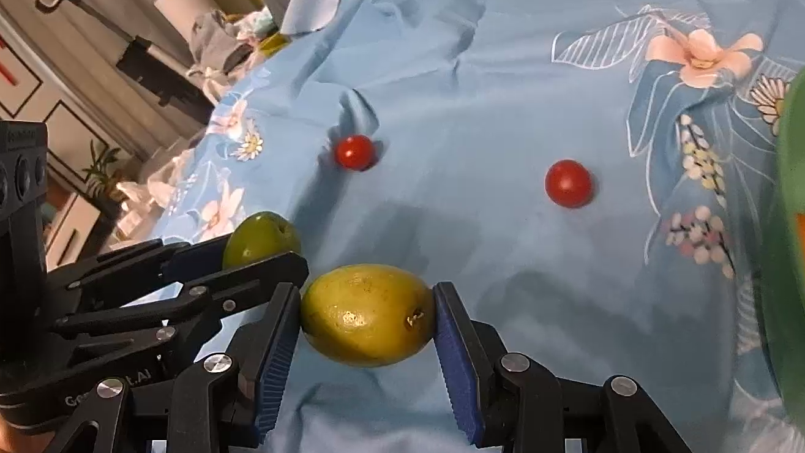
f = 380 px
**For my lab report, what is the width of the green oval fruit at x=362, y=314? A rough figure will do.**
around 4 centimeters

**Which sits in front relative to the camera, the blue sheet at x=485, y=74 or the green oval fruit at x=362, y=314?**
the green oval fruit

